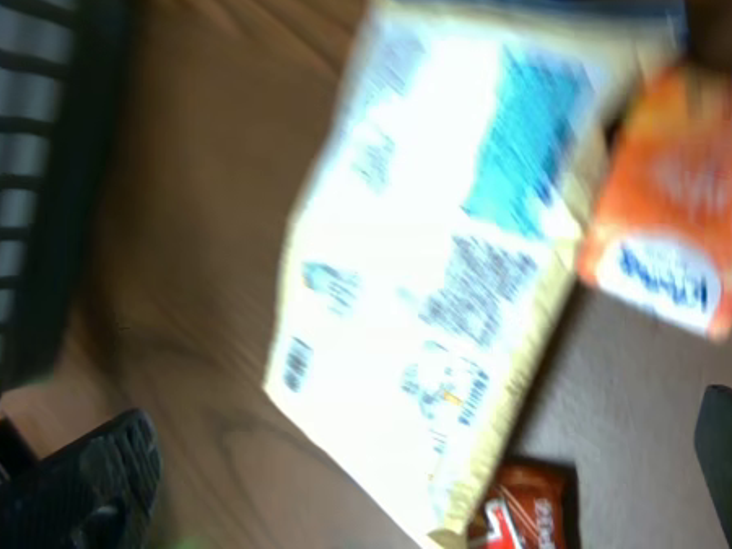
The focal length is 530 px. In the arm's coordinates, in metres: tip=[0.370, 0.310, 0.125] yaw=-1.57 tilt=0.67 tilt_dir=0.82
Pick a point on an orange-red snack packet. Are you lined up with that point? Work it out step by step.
Orange-red snack packet: at (723, 142)
Where the gripper would land if lowered vertically: (579, 346)
Offset right in the picture ~ 0.049 m
Offset up in the picture ~ 0.068 m
Picture right, in the arm's axes = (cos(yaw), sin(yaw)) = (cos(-1.57), sin(-1.57)) = (0.001, -1.000)
Picture up, in the arm's axes = (-sin(yaw), cos(yaw)) = (1.000, 0.001)
Move = offset right * picture right + offset up * picture up = 0.049 * (0.001, -1.000) + 0.068 * (1.000, 0.001) = (0.068, -0.049) m
Goal = tip + move = (0.370, 0.310) + (0.068, -0.049) = (0.438, 0.261) m
Length of the move = sqrt(0.068**2 + (-0.049)**2) = 0.084 m
Lined up (within 0.02 m)? 0.084 >= 0.02, so no
